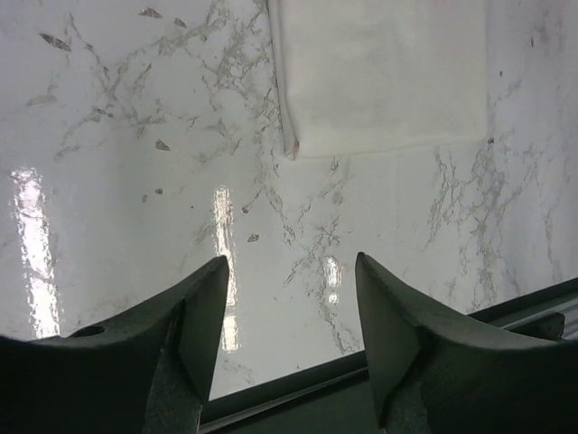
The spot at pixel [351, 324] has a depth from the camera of 0.37 m.
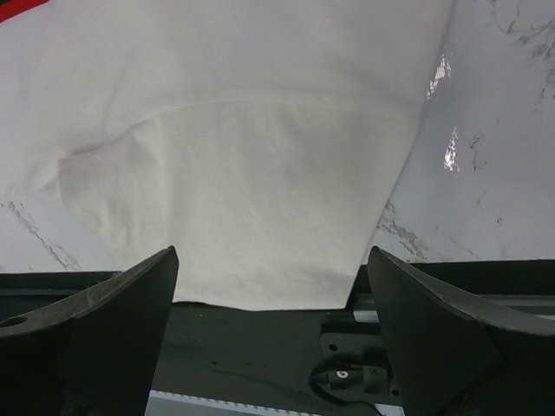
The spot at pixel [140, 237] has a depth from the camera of 0.28 m.
